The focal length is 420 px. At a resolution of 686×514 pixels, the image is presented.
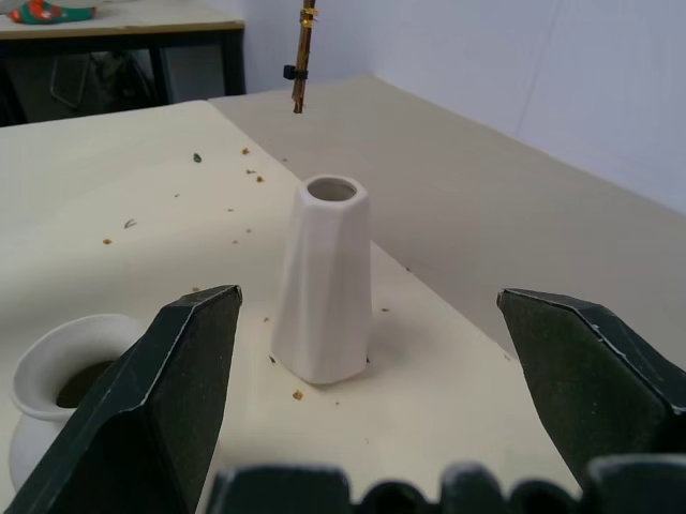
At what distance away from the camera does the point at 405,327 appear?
1.171 ft

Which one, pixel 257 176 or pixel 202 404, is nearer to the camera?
pixel 202 404

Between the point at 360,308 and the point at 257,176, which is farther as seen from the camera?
the point at 257,176

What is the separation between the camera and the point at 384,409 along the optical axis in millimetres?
295

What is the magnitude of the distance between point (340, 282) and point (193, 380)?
0.191 m

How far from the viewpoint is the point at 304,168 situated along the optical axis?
0.571 m

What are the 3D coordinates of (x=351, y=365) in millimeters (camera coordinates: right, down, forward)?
(9, 76, 298)

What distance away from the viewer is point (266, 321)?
350 mm

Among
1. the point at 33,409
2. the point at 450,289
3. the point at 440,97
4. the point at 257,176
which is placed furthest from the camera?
the point at 440,97

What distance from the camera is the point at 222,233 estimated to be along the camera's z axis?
1.448 feet

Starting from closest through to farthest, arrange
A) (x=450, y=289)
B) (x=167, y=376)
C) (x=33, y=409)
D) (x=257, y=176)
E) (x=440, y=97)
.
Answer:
(x=167, y=376) → (x=33, y=409) → (x=450, y=289) → (x=257, y=176) → (x=440, y=97)

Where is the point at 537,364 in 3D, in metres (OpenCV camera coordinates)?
(0.041, 0.022, 0.088)

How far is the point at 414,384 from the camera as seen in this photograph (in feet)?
1.027

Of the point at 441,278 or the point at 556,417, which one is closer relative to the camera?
the point at 556,417

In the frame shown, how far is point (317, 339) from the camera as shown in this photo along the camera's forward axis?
28.1 cm

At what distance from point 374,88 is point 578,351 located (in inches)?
34.48

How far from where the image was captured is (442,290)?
39.8 cm

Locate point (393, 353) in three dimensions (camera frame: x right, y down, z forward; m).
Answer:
(0.044, 0.076, 0.333)

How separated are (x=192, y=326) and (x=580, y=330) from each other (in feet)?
0.221

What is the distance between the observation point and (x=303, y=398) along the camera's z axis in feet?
0.978

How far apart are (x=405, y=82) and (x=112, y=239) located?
654 mm

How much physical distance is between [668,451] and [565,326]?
0.079ft

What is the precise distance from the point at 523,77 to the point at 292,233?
57.1 cm
